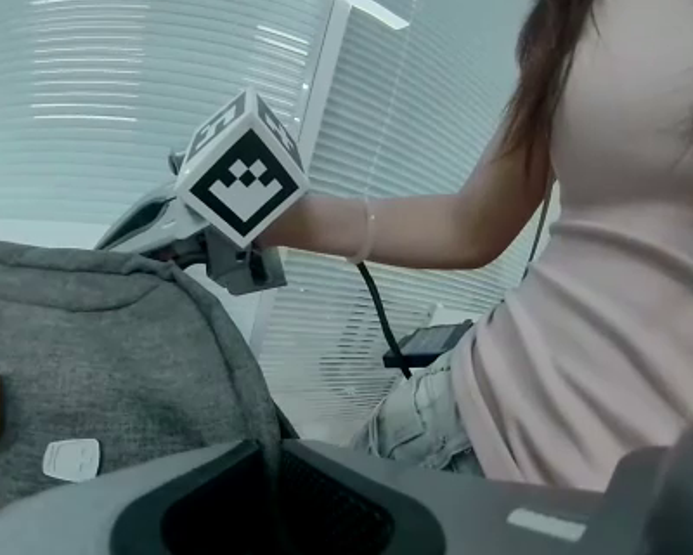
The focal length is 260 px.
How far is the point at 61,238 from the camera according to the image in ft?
0.920

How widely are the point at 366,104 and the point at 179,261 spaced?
0.521 meters

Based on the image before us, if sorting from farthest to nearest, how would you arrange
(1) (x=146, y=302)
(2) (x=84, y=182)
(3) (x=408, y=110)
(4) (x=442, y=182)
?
(4) (x=442, y=182) → (3) (x=408, y=110) → (2) (x=84, y=182) → (1) (x=146, y=302)

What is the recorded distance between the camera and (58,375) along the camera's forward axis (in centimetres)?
7.2

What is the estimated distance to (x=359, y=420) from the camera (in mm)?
912

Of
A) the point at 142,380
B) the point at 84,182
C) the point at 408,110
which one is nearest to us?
the point at 142,380

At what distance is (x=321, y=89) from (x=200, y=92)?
221 millimetres

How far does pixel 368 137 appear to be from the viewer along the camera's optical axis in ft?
1.821

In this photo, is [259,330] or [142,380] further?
[259,330]

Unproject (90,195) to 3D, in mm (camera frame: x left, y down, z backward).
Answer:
(452, -176, -331)

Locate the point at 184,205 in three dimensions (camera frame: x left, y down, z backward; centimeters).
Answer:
(11.6, -5.8, -16.8)

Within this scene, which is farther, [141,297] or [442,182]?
[442,182]

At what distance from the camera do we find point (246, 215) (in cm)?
16.2

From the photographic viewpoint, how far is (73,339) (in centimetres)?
9.0

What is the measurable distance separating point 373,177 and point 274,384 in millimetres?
585

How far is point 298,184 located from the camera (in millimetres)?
169

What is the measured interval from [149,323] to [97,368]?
0.127ft

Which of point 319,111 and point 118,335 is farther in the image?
point 319,111

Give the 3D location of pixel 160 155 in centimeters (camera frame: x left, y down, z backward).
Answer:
(31.7, -23.6, -37.8)

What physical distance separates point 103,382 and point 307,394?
0.725 metres

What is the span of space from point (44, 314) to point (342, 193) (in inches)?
21.76

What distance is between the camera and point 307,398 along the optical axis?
29.44 inches

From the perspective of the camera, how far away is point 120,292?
128mm
